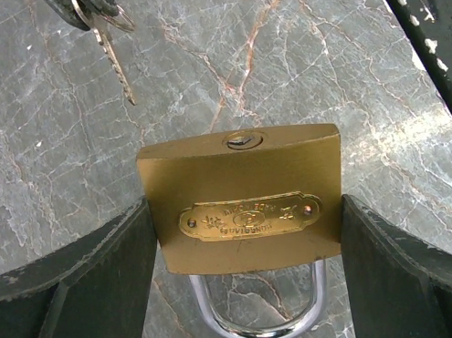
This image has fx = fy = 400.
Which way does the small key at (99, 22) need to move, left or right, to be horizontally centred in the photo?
right
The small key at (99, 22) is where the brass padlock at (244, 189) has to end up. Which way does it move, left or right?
left
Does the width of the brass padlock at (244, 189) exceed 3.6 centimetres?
Yes.
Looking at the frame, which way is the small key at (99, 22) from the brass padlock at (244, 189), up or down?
up
